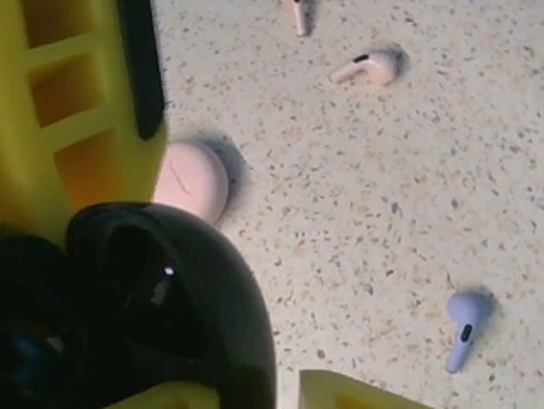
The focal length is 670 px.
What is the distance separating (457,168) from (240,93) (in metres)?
0.116

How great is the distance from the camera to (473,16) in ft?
1.021

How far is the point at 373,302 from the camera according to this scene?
30.6 cm

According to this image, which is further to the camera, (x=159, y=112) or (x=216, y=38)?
(x=216, y=38)

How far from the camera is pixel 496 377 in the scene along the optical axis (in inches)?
11.22

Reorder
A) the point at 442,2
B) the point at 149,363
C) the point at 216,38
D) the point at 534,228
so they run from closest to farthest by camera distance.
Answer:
the point at 149,363
the point at 534,228
the point at 442,2
the point at 216,38

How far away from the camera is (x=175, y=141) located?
0.334 meters

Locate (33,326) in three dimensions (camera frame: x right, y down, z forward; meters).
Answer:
(-0.027, 0.014, 0.077)

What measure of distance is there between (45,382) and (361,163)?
9.96 inches

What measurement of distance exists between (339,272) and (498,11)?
0.142 m

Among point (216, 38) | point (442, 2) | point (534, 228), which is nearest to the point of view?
point (534, 228)

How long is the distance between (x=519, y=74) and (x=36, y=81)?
0.860ft

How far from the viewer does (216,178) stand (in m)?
0.324

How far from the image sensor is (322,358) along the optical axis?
1.017 ft

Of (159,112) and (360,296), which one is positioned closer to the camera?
(159,112)

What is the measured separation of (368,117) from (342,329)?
10.0 centimetres

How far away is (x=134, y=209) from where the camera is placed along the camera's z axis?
0.079 m

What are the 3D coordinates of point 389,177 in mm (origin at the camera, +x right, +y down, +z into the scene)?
(54, -13, 313)

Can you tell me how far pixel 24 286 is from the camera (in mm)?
77

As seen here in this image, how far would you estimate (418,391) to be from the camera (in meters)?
0.294

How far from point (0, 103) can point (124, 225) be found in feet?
0.067

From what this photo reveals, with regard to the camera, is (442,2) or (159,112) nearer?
(159,112)

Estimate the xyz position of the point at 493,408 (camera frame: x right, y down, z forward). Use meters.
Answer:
(0.091, 0.083, 0.284)
